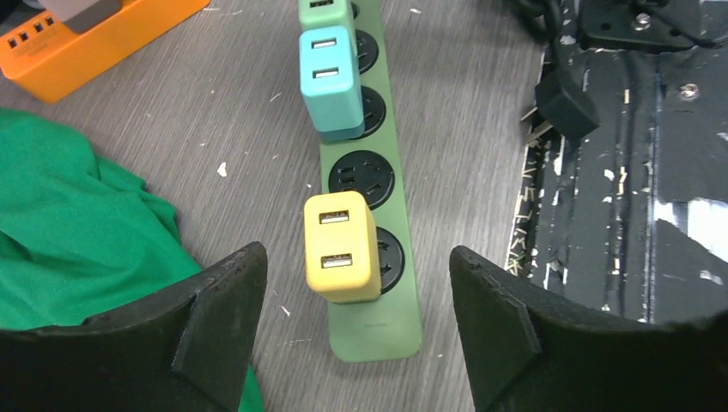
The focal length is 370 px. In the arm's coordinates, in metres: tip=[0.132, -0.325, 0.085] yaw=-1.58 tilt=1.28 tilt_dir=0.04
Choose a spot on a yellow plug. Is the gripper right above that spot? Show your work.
Yellow plug: pixel (341, 248)
Where the gripper would land: (357, 252)
Offset right in the picture ~ -0.006 m
Offset up in the picture ~ 0.001 m
Picture right, in the arm's axes = (cos(yaw), sin(yaw)) = (cos(-1.58), sin(-1.58)) = (-0.009, -1.000)
Picture up, in the arm's axes = (-sin(yaw), cos(yaw)) = (1.000, -0.009)
Move = offset right * picture right + offset up * picture up = -0.006 * (-0.009, -1.000) + 0.001 * (1.000, -0.009) = (0.001, 0.006) m
Goal = tip + move = (0.132, -0.325) + (0.001, 0.006) = (0.133, -0.319) m
Length of the move = sqrt(0.001**2 + 0.006**2) = 0.006 m
Lined up (within 0.02 m)? 0.006 < 0.02, so yes
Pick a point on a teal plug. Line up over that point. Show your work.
Teal plug: pixel (329, 79)
Where the gripper would land: (357, 252)
Offset right in the picture ~ -0.013 m
Offset up in the picture ~ 0.082 m
Picture right, in the arm's axes = (cos(yaw), sin(yaw)) = (cos(-1.58), sin(-1.58)) = (-0.009, -1.000)
Picture up, in the arm's axes = (-sin(yaw), cos(yaw)) = (1.000, -0.009)
Move = offset right * picture right + offset up * picture up = -0.013 * (-0.009, -1.000) + 0.082 * (1.000, -0.009) = (0.082, 0.012) m
Goal = tip + move = (0.132, -0.325) + (0.082, 0.012) = (0.214, -0.313) m
Length of the move = sqrt(0.082**2 + 0.012**2) = 0.083 m
Lined up before the move (within 0.02 m)? 0.083 >= 0.02, so no
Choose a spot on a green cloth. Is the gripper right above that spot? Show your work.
Green cloth: pixel (76, 223)
Where the gripper would land: (357, 252)
Offset right in the picture ~ -0.160 m
Offset up in the picture ~ 0.030 m
Picture right, in the arm's axes = (cos(yaw), sin(yaw)) = (cos(-1.58), sin(-1.58)) = (-0.009, -1.000)
Picture up, in the arm's axes = (-sin(yaw), cos(yaw)) = (1.000, -0.009)
Move = offset right * picture right + offset up * picture up = -0.160 * (-0.009, -1.000) + 0.030 * (1.000, -0.009) = (0.031, 0.160) m
Goal = tip + move = (0.132, -0.325) + (0.031, 0.160) = (0.163, -0.165) m
Length of the move = sqrt(0.031**2 + 0.160**2) = 0.163 m
Lined up (within 0.02 m)? 0.163 >= 0.02, so no
